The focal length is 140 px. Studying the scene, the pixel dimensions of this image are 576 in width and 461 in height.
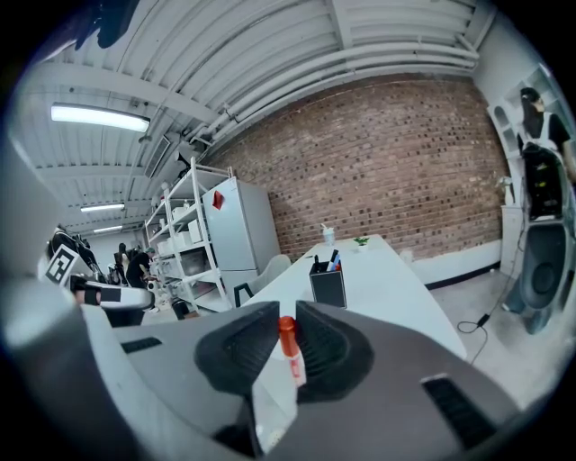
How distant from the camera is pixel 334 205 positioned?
1400 millimetres

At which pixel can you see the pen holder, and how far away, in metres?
(328, 287), 0.343 metres

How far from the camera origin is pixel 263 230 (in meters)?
1.392

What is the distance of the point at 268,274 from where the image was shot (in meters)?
1.040

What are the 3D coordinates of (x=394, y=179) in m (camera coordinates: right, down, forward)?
(1.052, -0.516, 1.114)

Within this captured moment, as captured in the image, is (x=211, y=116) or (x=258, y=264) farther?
(x=211, y=116)

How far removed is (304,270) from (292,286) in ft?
0.592

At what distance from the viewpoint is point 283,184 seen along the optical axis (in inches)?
62.96

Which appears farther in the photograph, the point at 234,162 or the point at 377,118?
the point at 234,162

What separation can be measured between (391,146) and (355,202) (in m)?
0.716

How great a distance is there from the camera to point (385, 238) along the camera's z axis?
122.6 centimetres

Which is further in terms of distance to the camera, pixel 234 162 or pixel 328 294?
pixel 234 162

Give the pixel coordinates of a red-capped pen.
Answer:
(289, 349)

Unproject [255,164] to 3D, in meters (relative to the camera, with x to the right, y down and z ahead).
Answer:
(-0.465, -0.911, 1.716)

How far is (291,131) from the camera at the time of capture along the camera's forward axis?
4.788 feet

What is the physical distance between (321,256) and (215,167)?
87.69 inches

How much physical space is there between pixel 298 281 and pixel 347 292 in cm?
25.0

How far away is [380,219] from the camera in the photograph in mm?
1227

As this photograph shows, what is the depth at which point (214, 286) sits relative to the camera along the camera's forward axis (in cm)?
226.1
